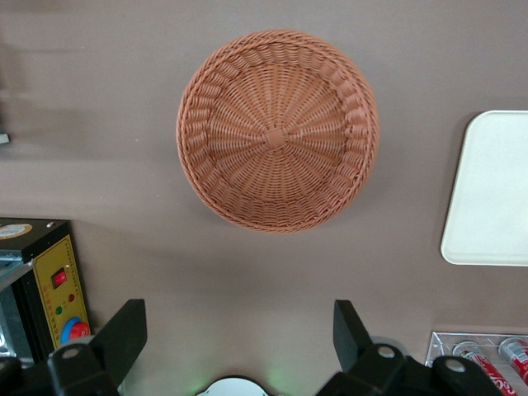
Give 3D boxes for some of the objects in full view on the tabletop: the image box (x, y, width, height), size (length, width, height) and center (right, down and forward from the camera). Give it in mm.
1. round wicker basket: [177, 30, 202, 203], [283, 283, 58], [20, -91, 493] mm

